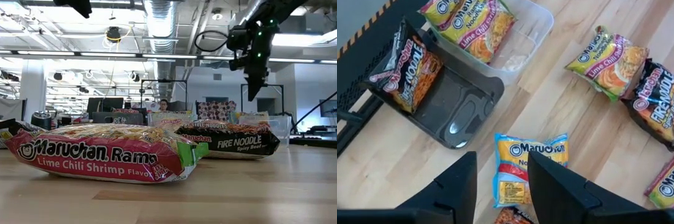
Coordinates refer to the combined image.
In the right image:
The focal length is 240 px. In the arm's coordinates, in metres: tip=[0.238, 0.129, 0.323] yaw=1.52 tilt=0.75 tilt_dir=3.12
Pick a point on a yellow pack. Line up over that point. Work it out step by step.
Yellow pack: pixel (518, 152)
Spot straight below the gripper: (490, 204)
Error right in the picture ≈ 0.045 m
Error up in the picture ≈ 0.078 m
Picture right, in the arm's axes = (cos(yaw), sin(yaw)) = (cos(1.52), sin(1.52)) = (0.051, 0.999)
Picture up, in the arm's axes = (-sin(yaw), cos(yaw)) = (-0.999, 0.051)
Move = error right · picture right + error up · picture up = 0.045 · (0.051, 0.999) + 0.078 · (-0.999, 0.051) = (-0.076, 0.049) m
New position = tip + move = (0.238, 0.129) + (-0.076, 0.049) = (0.162, 0.178) m
Distance to move = √((-0.076)² + 0.049²) = 0.090 m
Lined up already (within 0.02 m)? 0.090 ≥ 0.02, so no
